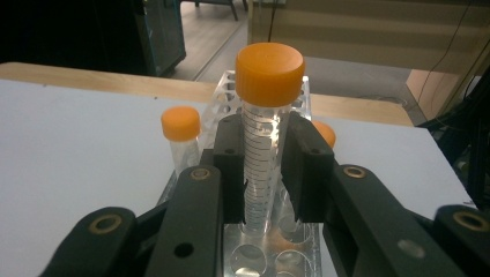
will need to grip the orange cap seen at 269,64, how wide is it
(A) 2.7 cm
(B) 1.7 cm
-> (B)
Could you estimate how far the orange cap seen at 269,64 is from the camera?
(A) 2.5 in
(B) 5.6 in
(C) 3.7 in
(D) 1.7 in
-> (A)
